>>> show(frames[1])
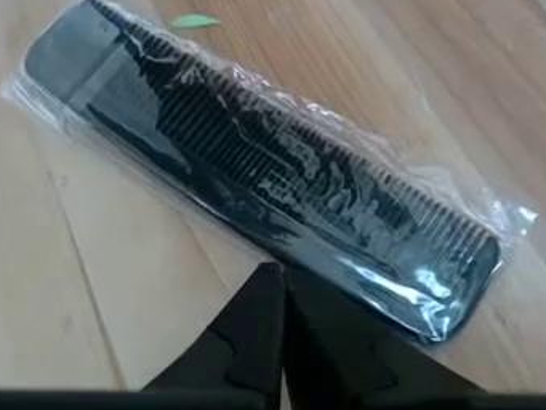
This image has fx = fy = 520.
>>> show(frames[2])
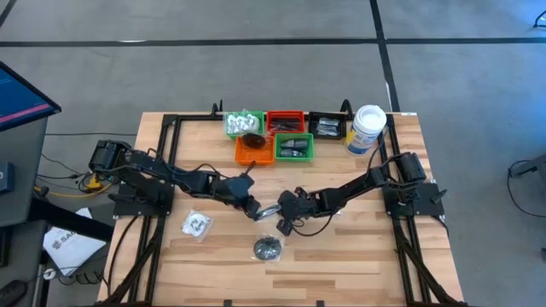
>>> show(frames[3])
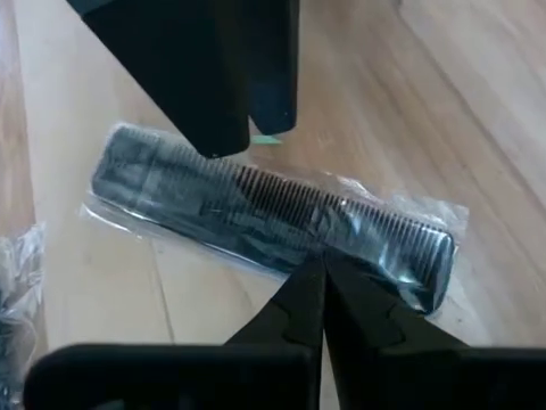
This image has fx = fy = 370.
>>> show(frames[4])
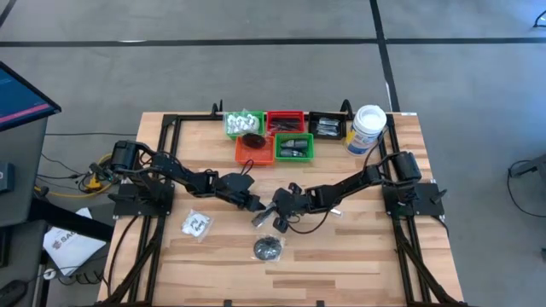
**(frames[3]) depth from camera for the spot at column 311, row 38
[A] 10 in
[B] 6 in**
B

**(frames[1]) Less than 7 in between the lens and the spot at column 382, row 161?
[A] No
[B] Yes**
B

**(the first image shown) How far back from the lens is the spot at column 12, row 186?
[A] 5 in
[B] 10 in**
A

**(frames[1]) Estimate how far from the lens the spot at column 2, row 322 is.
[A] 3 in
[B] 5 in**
B

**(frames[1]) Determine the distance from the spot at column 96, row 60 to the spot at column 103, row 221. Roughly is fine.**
2 in.

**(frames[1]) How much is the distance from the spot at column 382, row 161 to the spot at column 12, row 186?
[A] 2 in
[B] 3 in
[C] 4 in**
C

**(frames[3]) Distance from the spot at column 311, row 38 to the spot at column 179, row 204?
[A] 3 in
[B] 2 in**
A

